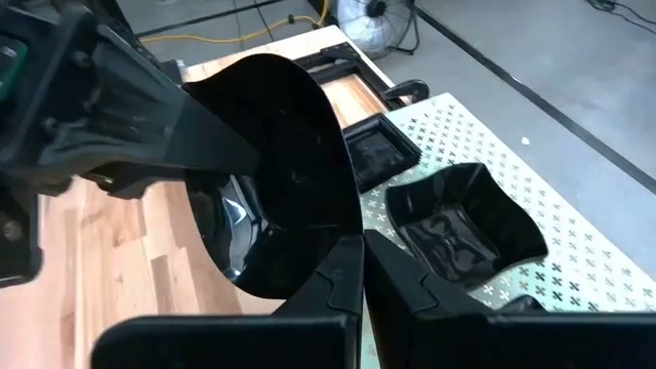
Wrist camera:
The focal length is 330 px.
**Question:** From this view, does the wavy black dish at pixel [467, 231] appear wider than 50 mm? (Y/N)
**Answer:** Y

**Question:** Which way should someone move the wavy black dish at pixel [467, 231] so it appears centred left-to-right in the photo, with the camera unchanged?
**Answer:** left

**Question:** Picture-wise, is the black plate at pixel [383, 152] up or down from the wavy black dish at pixel [467, 231]?
**Answer:** up

